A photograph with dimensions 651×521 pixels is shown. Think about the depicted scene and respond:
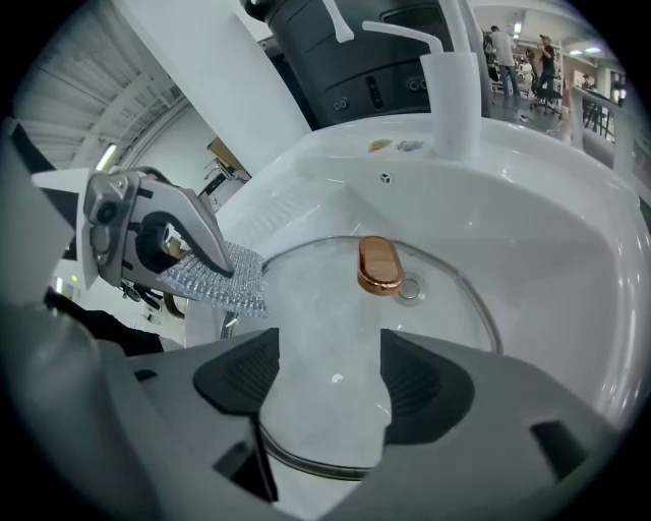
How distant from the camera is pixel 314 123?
0.457m

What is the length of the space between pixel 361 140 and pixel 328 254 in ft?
0.758

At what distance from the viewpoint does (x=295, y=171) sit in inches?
15.85

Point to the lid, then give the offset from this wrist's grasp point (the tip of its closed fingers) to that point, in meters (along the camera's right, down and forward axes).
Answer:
[326,305], offset (0.002, 0.037, 0.156)

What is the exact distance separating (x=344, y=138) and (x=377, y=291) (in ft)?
1.094

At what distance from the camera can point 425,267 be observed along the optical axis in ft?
0.796

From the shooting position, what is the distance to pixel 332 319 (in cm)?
24.9

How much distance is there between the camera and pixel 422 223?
0.702ft

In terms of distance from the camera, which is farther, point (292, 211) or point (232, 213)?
point (232, 213)

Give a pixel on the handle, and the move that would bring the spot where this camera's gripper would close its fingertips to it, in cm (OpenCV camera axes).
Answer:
(378, 265), offset (4.8, -4.5, 1.4)

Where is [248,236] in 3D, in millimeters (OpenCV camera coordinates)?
(-176, -40, 313)

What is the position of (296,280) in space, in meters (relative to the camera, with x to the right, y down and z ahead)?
(-0.062, 0.049, 0.289)

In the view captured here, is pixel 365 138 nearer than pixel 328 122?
Yes

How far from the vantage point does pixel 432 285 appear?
8.90 inches

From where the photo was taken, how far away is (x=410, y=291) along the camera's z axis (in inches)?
9.41

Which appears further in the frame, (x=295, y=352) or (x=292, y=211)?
(x=292, y=211)

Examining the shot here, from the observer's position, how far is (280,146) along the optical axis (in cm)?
43.5

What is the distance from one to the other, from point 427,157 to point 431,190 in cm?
4.4

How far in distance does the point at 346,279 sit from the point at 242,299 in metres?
0.189
